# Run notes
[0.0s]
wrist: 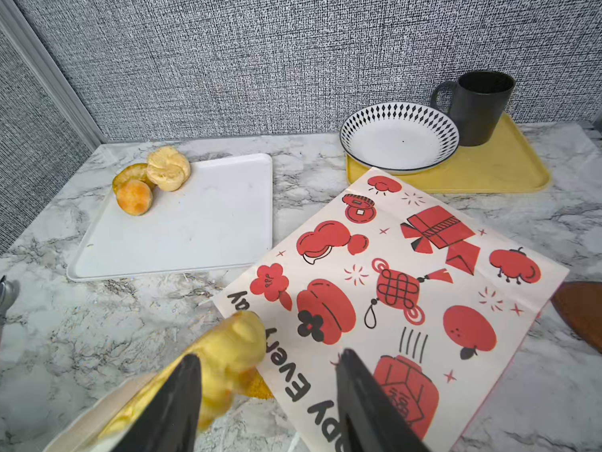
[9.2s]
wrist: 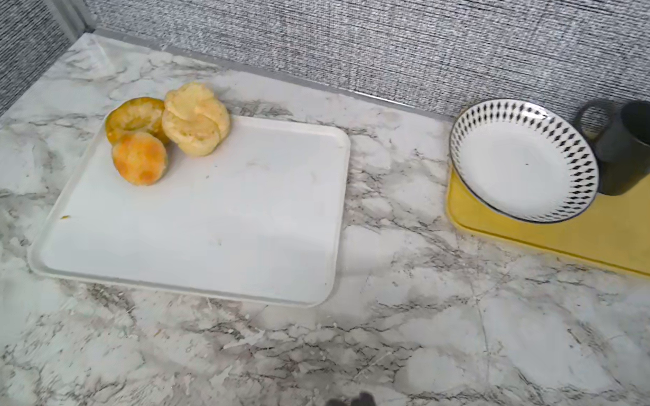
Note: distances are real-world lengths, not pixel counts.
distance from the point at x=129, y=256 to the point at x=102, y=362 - 12.3 cm.
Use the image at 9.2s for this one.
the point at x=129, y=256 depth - 47.6 cm.
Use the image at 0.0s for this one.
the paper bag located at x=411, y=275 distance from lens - 28.1 cm.
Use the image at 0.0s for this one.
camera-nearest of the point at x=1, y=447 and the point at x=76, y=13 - The point at x=1, y=447.
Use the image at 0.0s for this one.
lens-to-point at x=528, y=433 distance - 30.2 cm.
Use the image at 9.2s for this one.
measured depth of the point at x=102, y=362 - 40.8 cm.
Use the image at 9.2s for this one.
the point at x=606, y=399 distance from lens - 36.9 cm.
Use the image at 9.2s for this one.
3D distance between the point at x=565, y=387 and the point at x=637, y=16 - 43.1 cm.
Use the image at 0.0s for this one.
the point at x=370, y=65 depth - 57.1 cm.
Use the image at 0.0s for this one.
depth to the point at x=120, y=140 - 75.8 cm.
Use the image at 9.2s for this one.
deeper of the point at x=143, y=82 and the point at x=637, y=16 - The point at x=143, y=82.
